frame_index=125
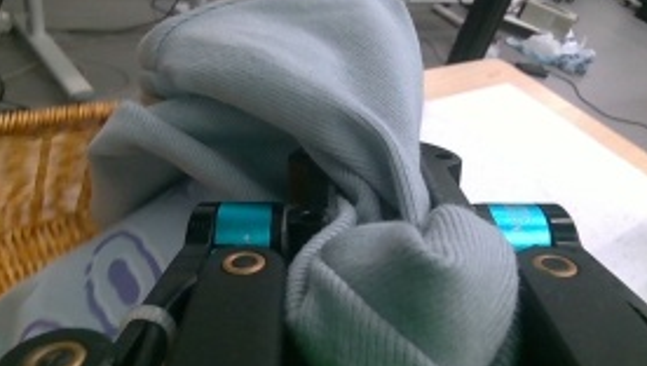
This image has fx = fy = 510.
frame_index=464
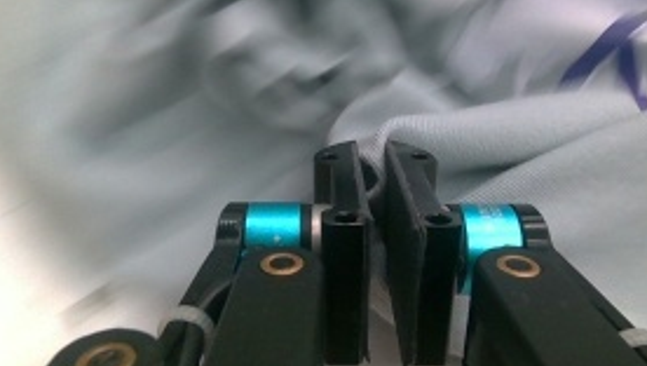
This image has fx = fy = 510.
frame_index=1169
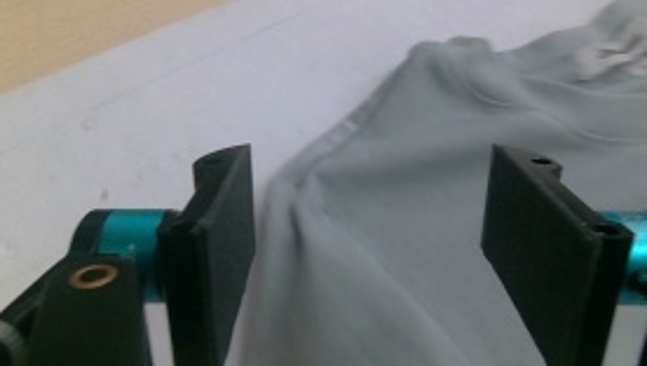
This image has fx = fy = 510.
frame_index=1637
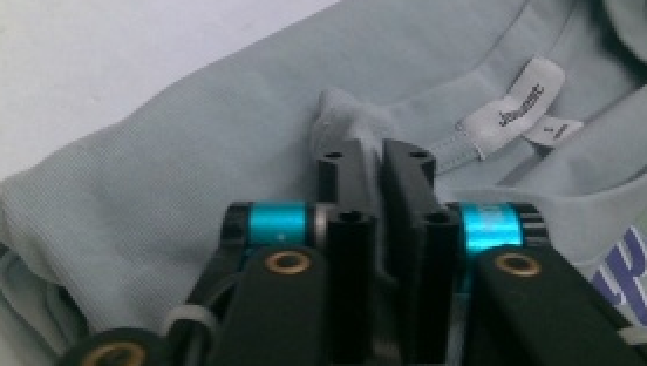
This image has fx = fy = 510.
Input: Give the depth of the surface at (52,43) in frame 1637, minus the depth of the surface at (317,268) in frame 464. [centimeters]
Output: 9.4
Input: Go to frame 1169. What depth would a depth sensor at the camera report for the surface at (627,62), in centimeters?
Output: 22.8
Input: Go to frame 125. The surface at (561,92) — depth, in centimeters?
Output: 249.5
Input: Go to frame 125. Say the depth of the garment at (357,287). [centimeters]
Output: 7.0
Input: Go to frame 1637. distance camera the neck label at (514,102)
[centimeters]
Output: 17.3
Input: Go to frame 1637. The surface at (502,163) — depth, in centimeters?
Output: 16.4
